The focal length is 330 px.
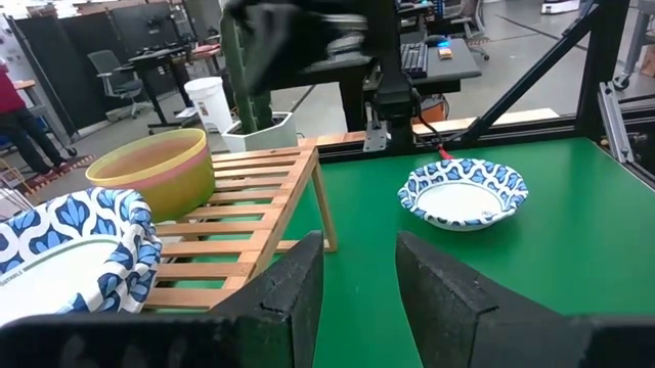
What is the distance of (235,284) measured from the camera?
0.763 feet

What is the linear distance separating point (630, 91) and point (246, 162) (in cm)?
341.5

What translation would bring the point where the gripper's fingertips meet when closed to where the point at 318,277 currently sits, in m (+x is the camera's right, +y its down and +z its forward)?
(-0.013, 0.005, -0.020)

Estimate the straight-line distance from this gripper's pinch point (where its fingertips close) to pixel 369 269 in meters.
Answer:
0.359

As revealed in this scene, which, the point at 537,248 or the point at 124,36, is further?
the point at 124,36

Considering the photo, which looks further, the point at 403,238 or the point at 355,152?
the point at 355,152

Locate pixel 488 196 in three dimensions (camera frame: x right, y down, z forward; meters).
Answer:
(0.253, 0.015, 0.529)

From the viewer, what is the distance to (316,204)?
2.048ft

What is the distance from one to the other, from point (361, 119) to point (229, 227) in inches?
35.55

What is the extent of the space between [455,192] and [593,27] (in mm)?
371

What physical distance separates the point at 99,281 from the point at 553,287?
0.428 m

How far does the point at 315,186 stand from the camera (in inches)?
17.46

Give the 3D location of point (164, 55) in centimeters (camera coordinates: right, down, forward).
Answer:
(-218.0, -173.1, 431.4)

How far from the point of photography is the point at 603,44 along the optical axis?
56.9 cm

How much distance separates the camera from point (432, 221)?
1.541 feet

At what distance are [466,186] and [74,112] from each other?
225.66 inches

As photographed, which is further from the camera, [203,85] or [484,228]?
[203,85]

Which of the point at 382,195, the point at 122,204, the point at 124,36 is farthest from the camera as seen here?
the point at 124,36

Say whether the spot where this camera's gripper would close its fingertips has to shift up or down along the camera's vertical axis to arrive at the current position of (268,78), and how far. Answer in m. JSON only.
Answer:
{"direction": "up", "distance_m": 0.115}

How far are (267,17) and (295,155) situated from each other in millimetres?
167

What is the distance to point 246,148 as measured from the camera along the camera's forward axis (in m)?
0.616

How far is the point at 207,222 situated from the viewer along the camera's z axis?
315 millimetres

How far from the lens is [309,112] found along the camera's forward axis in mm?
3611

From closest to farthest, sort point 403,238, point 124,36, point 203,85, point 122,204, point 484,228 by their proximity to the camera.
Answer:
1. point 403,238
2. point 122,204
3. point 484,228
4. point 203,85
5. point 124,36

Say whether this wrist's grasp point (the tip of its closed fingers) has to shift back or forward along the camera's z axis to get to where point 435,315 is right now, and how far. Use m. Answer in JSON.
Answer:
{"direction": "back", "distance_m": 0.034}

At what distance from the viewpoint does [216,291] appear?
0.230m

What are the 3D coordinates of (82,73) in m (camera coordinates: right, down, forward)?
(-3.546, -1.638, 4.685)
